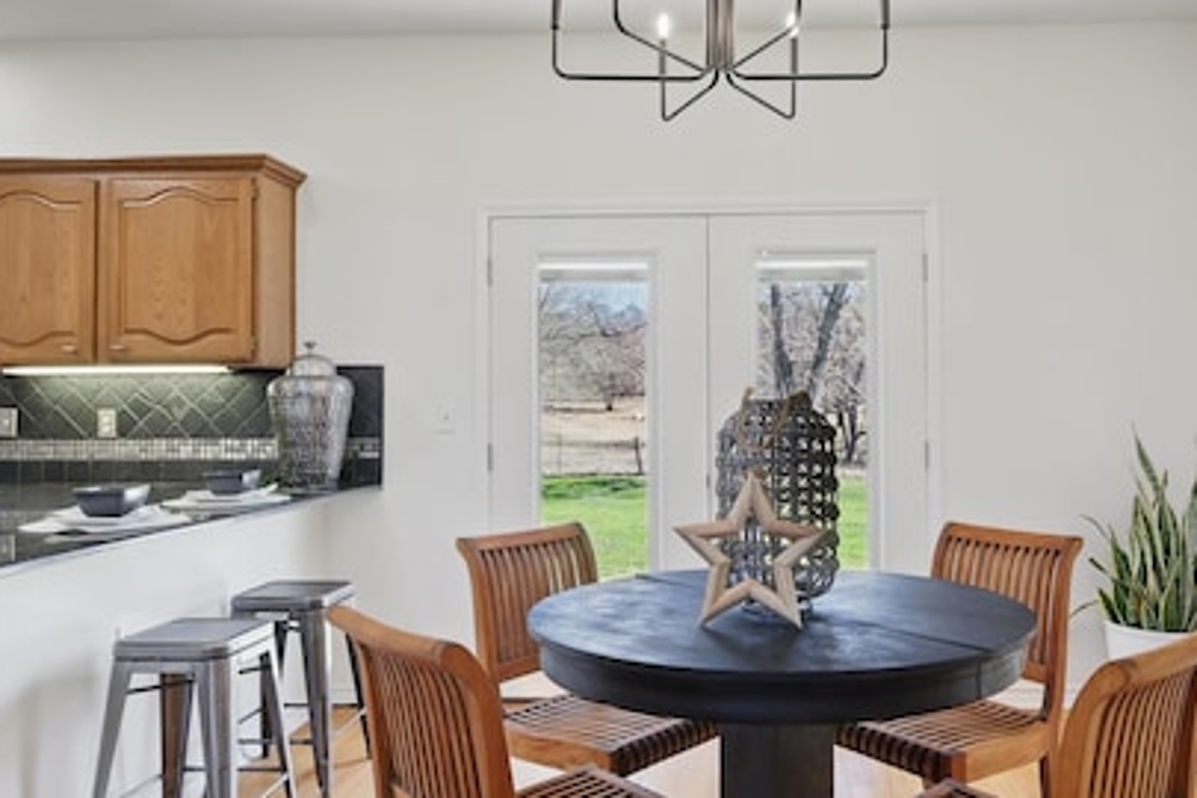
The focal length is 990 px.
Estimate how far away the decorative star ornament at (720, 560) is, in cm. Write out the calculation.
Opposite edges: (753, 469), (753, 603)
Real size ≈ 25.5 cm
Apparent size = 603 − 469 = 134 px
Depth = focal length × real size ÷ apparent size = 990 × 25.5 ÷ 134 = 188.4 cm
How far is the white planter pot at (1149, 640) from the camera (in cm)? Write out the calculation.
Opposite edges: (1103, 636), (1186, 636)
Real size ≈ 27.9 cm
Apparent size = 1186 − 1103 = 83 px
Depth = focal length × real size ÷ apparent size = 990 × 27.9 ÷ 83 = 332.8 cm
